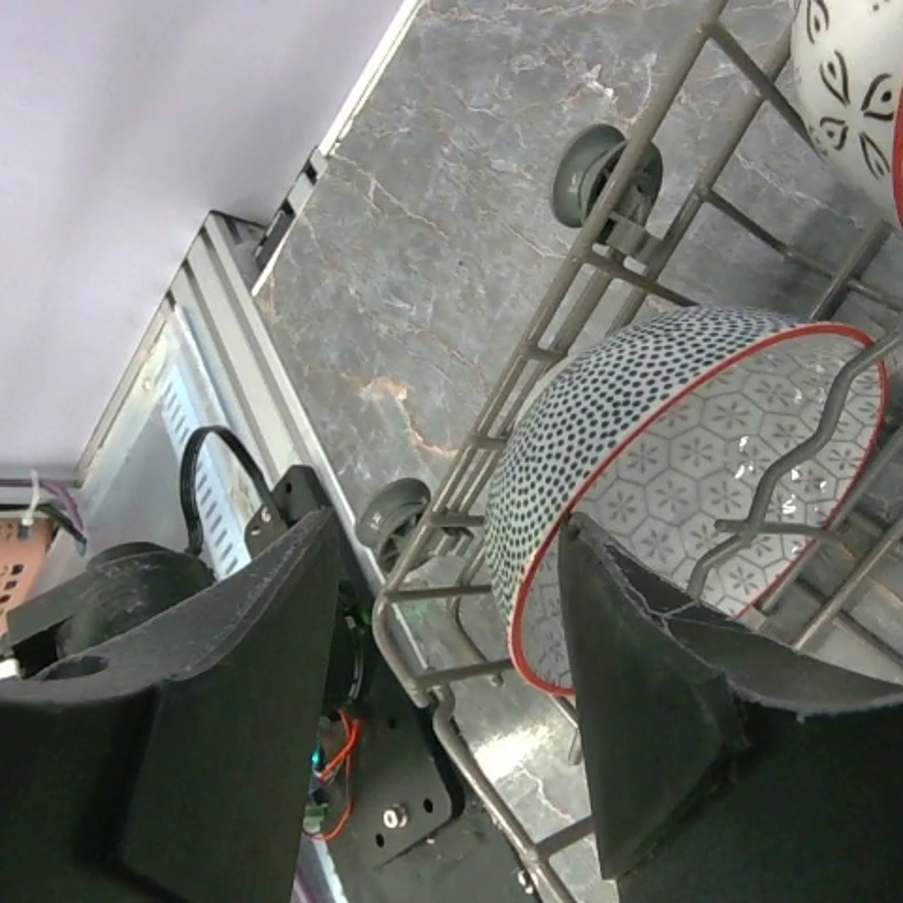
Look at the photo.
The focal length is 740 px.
Measured at the fingertips, my distance to the dish rack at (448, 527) is 7.4 centimetres.
